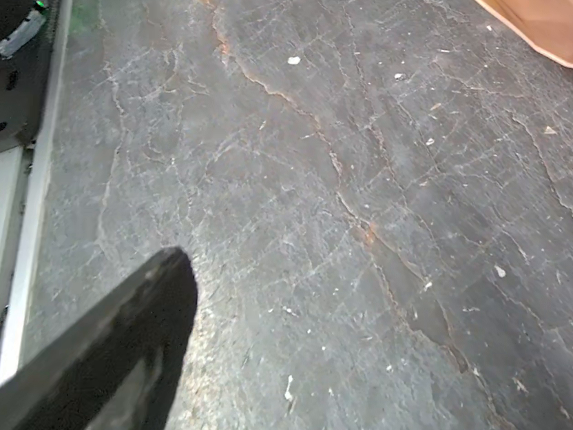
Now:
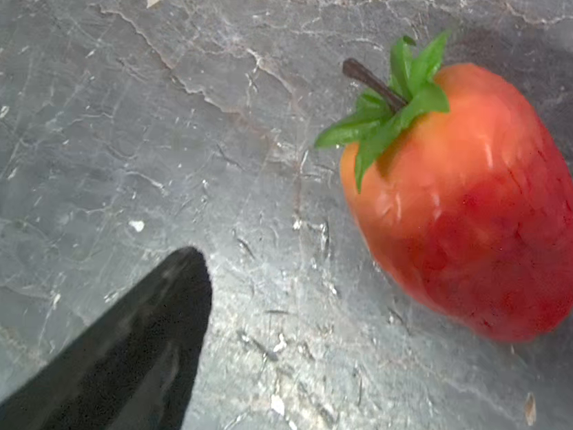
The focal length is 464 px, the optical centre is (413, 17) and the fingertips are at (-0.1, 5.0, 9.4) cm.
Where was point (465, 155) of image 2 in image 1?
out of view
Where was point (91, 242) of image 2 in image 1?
[464, 262]
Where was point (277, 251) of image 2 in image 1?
out of view
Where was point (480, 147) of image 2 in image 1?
out of view
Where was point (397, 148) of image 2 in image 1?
out of view
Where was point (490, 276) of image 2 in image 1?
out of view
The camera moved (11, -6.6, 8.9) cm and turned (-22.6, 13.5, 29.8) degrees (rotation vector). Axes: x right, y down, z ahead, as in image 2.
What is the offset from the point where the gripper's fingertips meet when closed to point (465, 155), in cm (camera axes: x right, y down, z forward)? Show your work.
In image 1: out of view, so can't triangulate
Depth ≈ 10.5 cm
Right of the camera ≈ 1.2 cm
Down from the camera ≈ 2.9 cm
From the fingertips = (right, down, depth) - fingertips = (1.2, 2.9, 10.5) - (-0.1, 5.0, 9.4) = (1.3, -2.1, 1.1) cm
Is that point where the fingertips would close? no
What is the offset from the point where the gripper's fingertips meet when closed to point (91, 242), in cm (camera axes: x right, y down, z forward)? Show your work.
In image 1: (464, 262)
Lens distortion: small
Without the rotation = (464, 262) rotated by (22.6, -13.5, -29.8) degrees = (416, 41)
Parallax in x = 416 - 91 = 325 px
Pixels from centre = 416 - 413 = 3 px
Depth = (focal length * move right - pixels from centre * move ahead) / parallax = (464 * 11 - 3 * 8.9) / 325 = (5104 - 26.7) / 325 = 5077.3 / 325 = 15.6 cm
Right of the camera ≈ -10.8 cm
Down from the camera ≈ 7.1 cm
From the fingertips = (right, down, depth) - fingertips = (-10.8, 7.1, 15.6) - (-0.1, 5.0, 9.4) = (-10.7, 2.1, 6.2) cm
Is that point where the fingertips would close? no
